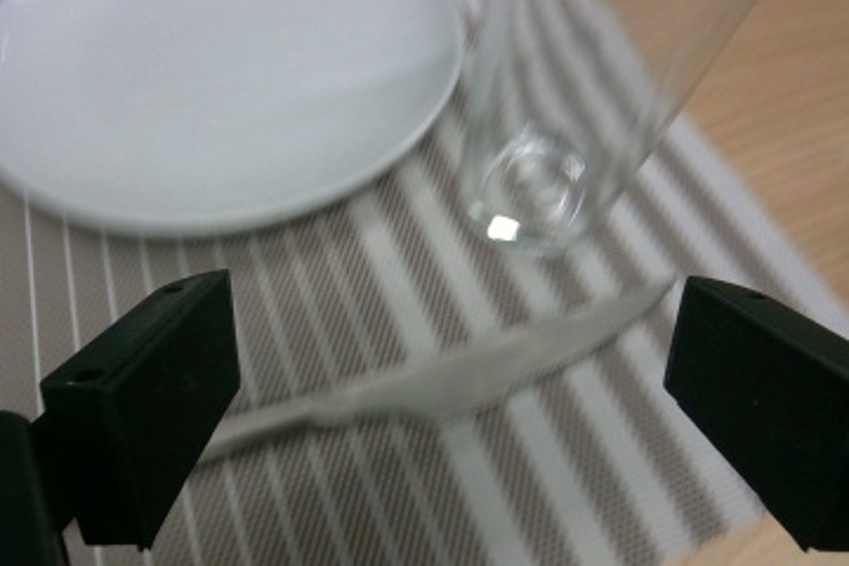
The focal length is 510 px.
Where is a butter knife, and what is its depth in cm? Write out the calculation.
Pixel: (437, 376)
Opposite edges: (437, 357), (455, 416)
Size in the image = √((455 − 437)² + (416 − 357)²) = 62 px
Physical size ≈ 1.9 cm
Distance from the camera = focal length × physical size ÷ size in the image = 510 × 1.9 ÷ 62 = 15.6 cm
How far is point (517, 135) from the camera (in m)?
0.142
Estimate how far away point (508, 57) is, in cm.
12.6
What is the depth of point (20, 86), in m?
0.201
